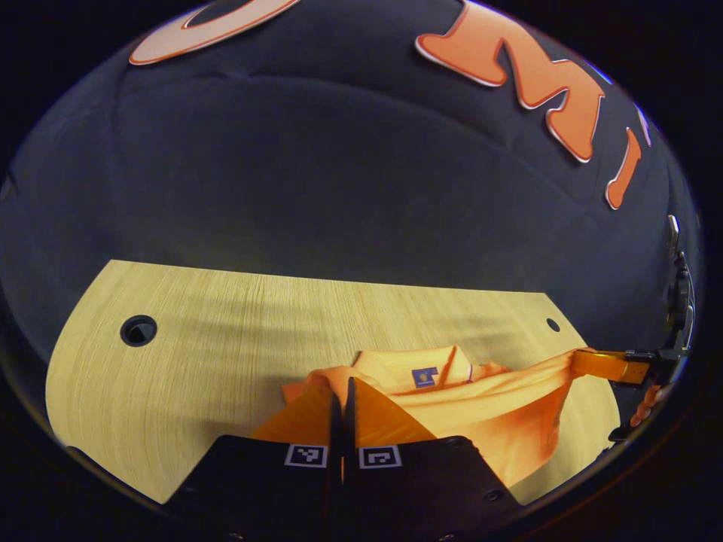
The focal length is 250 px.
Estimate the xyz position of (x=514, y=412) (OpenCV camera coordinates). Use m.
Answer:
(0.216, 0.215, 0.222)

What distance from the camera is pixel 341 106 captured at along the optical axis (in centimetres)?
19.2

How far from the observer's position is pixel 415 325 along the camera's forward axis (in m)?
0.352

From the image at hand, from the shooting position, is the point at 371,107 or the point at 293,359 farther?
the point at 293,359

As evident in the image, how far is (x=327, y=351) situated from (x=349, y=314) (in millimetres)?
78

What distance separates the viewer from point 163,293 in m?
0.253

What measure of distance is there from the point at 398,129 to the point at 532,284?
1.770ft

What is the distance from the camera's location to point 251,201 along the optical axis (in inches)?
10.05

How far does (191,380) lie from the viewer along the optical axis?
0.180m

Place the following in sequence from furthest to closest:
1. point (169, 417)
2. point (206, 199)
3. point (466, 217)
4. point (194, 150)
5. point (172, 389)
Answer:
point (466, 217) > point (206, 199) > point (194, 150) > point (172, 389) > point (169, 417)

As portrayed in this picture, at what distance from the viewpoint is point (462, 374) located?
281mm

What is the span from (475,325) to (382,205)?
28.8 cm

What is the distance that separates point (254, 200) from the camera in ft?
0.838

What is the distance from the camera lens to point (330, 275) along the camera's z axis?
0.375 m

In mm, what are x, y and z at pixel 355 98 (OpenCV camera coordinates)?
(-2, -200, 187)

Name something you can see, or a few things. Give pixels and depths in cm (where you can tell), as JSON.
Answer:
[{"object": "soft orange polo shirt", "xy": [494, 410]}, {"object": "pale wood-grain bench", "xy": [200, 361], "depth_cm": 20.3}]

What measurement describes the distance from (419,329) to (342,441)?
291 millimetres

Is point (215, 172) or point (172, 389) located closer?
point (172, 389)
